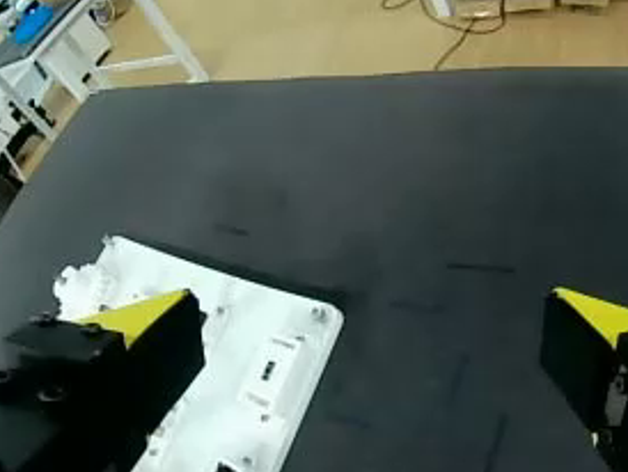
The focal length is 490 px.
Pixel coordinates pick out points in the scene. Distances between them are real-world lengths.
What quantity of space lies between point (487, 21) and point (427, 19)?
236 mm

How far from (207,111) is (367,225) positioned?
29.9 cm

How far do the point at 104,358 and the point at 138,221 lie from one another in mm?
452

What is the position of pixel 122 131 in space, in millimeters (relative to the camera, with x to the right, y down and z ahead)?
(-276, -135, 645)

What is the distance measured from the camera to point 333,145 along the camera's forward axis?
41.4 cm

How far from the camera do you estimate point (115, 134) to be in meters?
0.65

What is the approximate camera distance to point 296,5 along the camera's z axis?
6.721ft

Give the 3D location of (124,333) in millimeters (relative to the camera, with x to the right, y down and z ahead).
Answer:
(-38, 21, 92)

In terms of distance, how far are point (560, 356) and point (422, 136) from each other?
291mm

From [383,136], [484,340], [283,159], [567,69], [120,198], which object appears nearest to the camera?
[484,340]

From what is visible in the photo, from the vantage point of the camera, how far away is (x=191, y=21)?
2.52 metres

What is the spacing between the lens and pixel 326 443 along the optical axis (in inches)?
11.08

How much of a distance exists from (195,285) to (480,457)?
0.852 feet

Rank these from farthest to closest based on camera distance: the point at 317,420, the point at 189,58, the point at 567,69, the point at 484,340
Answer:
the point at 189,58
the point at 567,69
the point at 317,420
the point at 484,340

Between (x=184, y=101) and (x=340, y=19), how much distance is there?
1430 mm

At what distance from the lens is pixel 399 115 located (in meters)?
0.39

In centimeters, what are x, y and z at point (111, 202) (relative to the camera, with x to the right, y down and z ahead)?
(-24.7, -3.0, 55.6)

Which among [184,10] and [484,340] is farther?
[184,10]

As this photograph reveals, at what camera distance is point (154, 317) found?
0.330ft

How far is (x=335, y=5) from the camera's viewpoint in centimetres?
188.8

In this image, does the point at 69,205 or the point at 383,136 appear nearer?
the point at 383,136

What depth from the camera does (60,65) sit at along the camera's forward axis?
1560 millimetres
